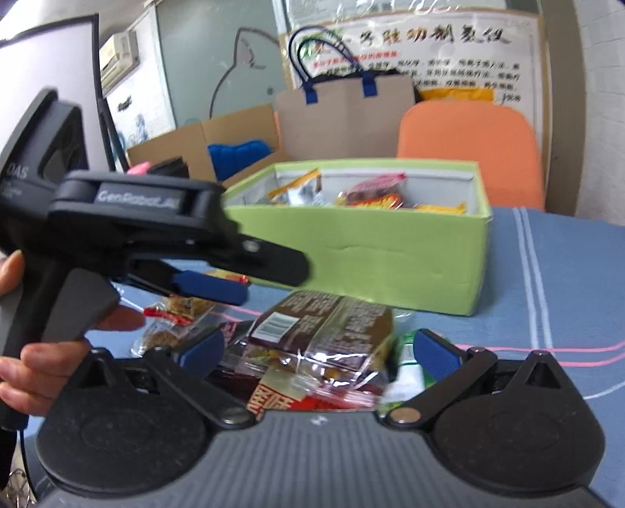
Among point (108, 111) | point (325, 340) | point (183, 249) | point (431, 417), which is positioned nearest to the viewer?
point (431, 417)

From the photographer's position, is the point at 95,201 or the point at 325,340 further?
the point at 325,340

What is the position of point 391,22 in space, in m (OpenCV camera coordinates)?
(0.234, -0.818, 0.712)

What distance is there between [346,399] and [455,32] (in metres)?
1.04

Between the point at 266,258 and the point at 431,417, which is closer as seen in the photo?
the point at 431,417

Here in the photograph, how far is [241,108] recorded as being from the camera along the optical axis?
1.20m

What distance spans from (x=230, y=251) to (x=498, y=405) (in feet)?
0.37

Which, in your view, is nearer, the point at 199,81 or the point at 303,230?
the point at 303,230

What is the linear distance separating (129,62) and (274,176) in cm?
185.5

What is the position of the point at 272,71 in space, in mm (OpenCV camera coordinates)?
(-216, -822, 1033)

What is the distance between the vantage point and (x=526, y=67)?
0.59 m

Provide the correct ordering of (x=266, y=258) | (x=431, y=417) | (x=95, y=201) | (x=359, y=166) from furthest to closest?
(x=359, y=166), (x=266, y=258), (x=95, y=201), (x=431, y=417)

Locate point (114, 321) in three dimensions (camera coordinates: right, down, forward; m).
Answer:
(-0.118, 0.032, 0.131)

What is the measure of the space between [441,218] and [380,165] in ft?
0.59

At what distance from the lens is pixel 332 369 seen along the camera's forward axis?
5.93 inches

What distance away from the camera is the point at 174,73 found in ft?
4.01

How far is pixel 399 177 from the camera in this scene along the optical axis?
1.010 ft

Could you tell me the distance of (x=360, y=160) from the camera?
34.8 centimetres

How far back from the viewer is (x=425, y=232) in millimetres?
195

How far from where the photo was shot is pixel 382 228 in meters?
0.21

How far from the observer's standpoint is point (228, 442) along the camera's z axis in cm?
4.6

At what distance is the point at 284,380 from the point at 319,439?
11.6 centimetres

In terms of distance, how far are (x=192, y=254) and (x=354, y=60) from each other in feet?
2.67
